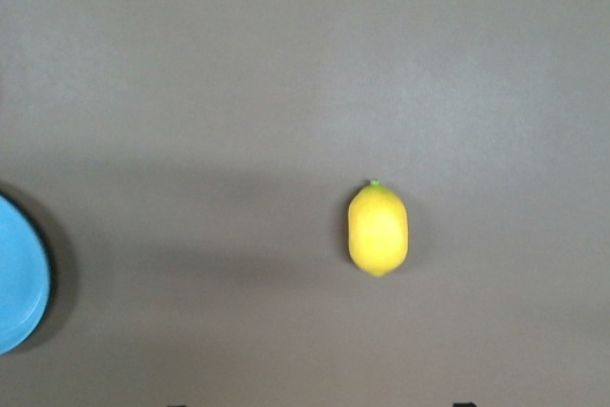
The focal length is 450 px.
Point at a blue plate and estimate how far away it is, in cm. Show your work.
Position in the image: (14, 261)
Opposite edges: (15, 207), (15, 347)
Size in pixels = 347 - 207 = 140 px
True size ≈ 14.8 cm
Depth = focal length * true size / size in pixels = 450 * 14.8 / 140 = 47.6 cm
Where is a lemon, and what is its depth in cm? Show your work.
Position in the image: (378, 219)
Opposite edges: (377, 180), (377, 275)
Size in pixels = 275 - 180 = 95 px
True size ≈ 9.1 cm
Depth = focal length * true size / size in pixels = 450 * 9.1 / 95 = 43.1 cm
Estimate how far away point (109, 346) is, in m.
0.496
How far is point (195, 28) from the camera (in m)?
0.423
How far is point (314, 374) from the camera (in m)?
0.505
